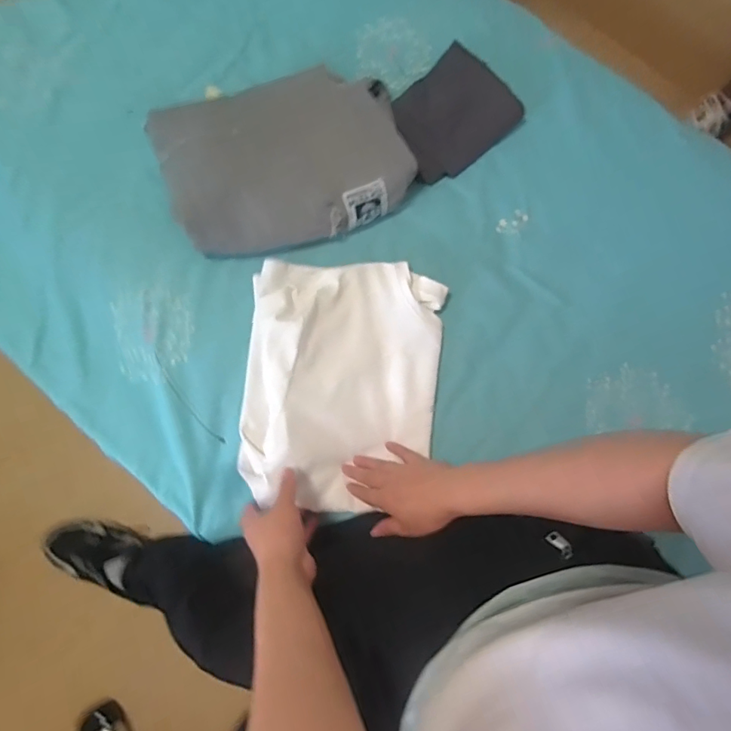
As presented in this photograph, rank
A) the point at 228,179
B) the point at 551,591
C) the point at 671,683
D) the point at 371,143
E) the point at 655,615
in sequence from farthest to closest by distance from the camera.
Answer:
1. the point at 371,143
2. the point at 228,179
3. the point at 551,591
4. the point at 655,615
5. the point at 671,683

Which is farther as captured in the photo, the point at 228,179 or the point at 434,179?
the point at 434,179

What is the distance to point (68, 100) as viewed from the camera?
2.512ft

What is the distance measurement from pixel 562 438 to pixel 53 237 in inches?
32.03

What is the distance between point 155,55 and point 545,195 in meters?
0.704

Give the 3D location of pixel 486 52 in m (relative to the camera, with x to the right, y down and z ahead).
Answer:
(0.207, -0.534, 0.792)

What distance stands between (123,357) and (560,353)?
25.56 inches

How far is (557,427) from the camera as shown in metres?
0.676

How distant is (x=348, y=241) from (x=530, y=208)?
303 millimetres

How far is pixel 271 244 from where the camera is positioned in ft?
2.244

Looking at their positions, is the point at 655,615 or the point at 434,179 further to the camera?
the point at 434,179

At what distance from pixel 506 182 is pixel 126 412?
689mm

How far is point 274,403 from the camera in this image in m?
0.636

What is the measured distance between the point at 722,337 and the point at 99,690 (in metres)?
1.277

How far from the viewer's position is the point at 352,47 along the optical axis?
82.7 cm

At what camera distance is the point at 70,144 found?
74.9cm

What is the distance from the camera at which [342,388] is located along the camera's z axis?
25.73 inches

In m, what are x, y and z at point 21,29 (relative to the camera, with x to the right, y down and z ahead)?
(-0.588, -0.576, 0.816)

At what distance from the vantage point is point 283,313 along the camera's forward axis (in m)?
0.651

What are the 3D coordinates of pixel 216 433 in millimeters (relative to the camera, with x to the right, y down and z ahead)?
(-207, 95, 670)

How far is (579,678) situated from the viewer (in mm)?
274

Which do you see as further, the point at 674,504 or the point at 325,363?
the point at 325,363

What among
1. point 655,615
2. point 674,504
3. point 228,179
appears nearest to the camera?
point 655,615
